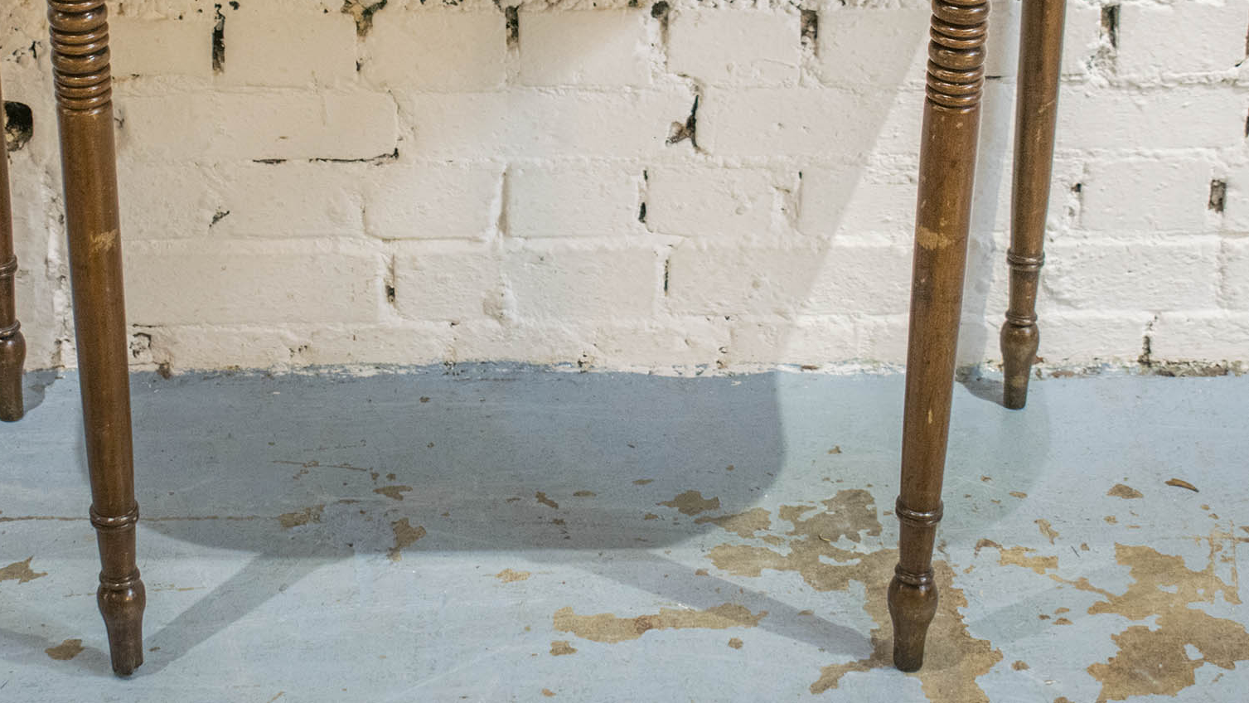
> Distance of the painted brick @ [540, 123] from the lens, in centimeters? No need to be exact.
~225 cm
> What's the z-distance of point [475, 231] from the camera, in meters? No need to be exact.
~2.29 m
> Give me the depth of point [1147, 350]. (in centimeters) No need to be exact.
~234 cm
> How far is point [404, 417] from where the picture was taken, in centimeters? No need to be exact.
~226 cm
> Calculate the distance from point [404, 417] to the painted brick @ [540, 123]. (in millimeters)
~265 mm
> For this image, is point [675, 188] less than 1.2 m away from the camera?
No
